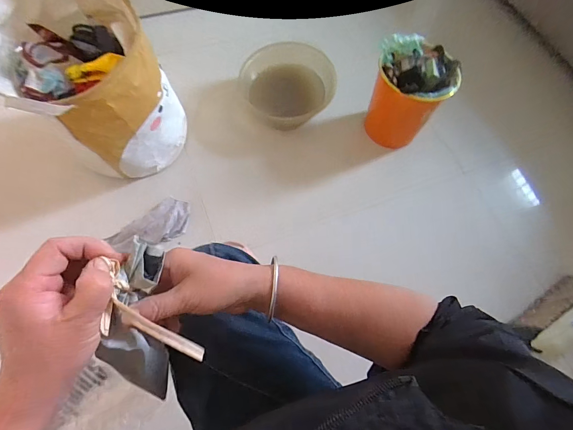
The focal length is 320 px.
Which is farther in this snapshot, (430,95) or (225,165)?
(225,165)

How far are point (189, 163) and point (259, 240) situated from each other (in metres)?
0.330

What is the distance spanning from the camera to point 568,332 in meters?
0.723

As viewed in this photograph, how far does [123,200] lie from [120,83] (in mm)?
396

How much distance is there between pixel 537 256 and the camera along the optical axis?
849 mm

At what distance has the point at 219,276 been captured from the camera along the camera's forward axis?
0.958ft

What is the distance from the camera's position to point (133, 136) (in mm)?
767

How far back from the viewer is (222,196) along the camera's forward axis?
3.051ft

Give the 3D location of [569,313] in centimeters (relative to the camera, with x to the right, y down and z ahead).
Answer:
(67.6, 23.5, 74.9)

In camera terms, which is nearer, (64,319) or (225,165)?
(64,319)

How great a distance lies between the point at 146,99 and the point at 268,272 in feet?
2.016

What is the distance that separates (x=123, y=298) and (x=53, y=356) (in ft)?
0.183

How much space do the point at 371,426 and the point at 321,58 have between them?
107.2cm

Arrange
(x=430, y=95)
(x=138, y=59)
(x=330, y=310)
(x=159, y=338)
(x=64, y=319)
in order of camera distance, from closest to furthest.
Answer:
(x=64, y=319) < (x=159, y=338) < (x=330, y=310) < (x=138, y=59) < (x=430, y=95)

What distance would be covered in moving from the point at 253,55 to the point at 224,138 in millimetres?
287

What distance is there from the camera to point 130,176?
90.4cm

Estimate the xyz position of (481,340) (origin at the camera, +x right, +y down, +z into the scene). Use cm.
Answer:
(16.0, 10.3, 25.9)

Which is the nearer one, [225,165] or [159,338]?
[159,338]

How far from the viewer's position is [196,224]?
89.7 centimetres

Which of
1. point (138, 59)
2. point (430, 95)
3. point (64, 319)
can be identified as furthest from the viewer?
point (430, 95)

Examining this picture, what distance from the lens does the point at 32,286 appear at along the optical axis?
8.76 inches

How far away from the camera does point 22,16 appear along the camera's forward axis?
74.9 cm

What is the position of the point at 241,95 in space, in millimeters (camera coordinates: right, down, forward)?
(-138, -373, 1018)
